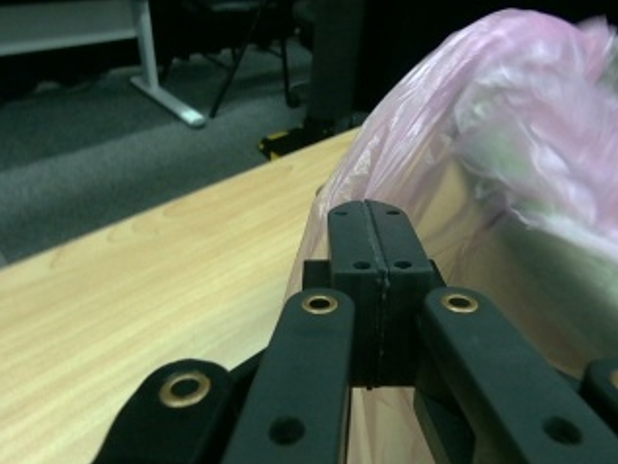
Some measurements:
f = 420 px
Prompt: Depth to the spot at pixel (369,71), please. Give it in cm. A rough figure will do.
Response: Maybe 152 cm.

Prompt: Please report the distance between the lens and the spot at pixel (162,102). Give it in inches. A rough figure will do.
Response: Somewhere near 72 in.

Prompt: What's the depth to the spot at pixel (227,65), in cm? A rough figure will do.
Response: Roughly 225 cm from the viewpoint.

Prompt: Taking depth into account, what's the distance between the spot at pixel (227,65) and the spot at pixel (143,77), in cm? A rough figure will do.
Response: It's about 48 cm.

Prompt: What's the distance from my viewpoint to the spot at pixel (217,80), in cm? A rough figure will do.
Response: It's roughly 213 cm from the lens.

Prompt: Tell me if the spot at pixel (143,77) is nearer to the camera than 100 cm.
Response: no

